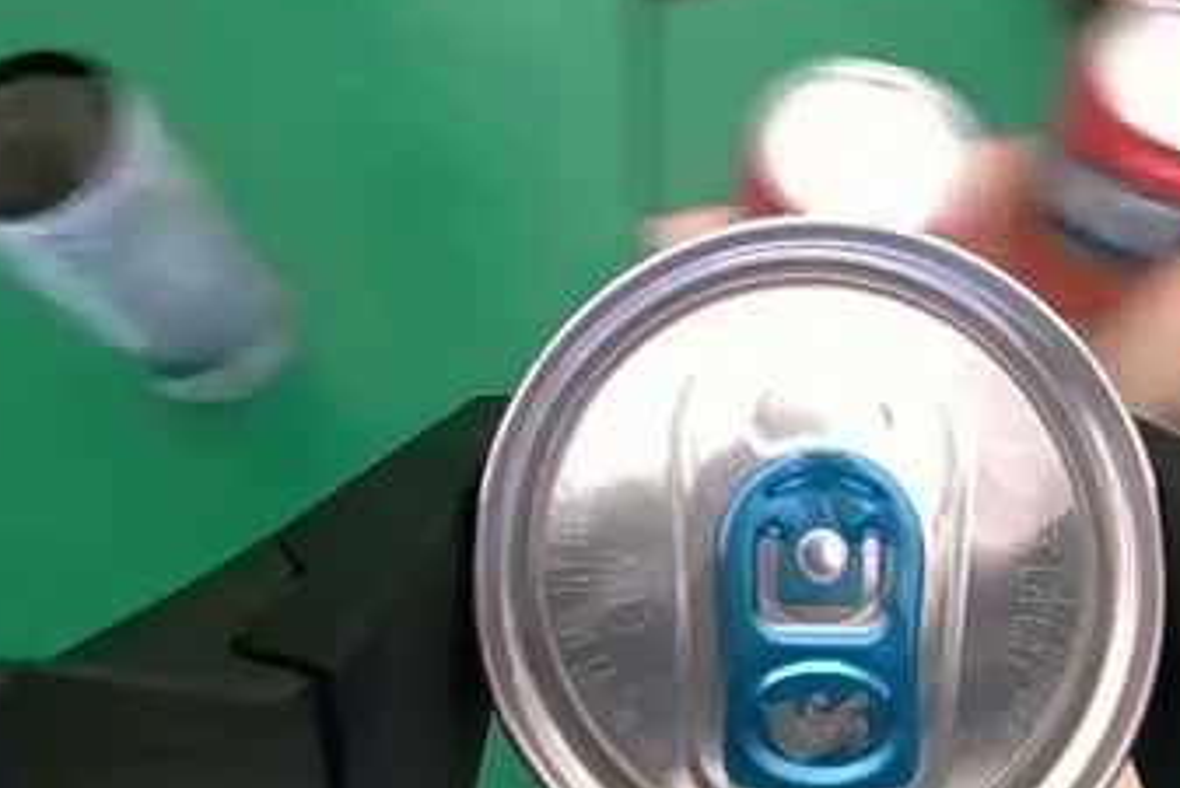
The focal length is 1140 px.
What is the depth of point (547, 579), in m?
0.082
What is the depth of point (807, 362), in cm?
8.5
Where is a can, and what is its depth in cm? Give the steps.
Position in the image: (824, 530)
Edge pixels: (477, 549), (1160, 549)
Apparent size = 1160 - 477 = 683 px
Physical size: about 4.9 cm
Distance from the camera = focal length * physical size / apparent size = 1140 * 4.9 / 683 = 8.2 cm
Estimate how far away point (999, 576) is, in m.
0.081
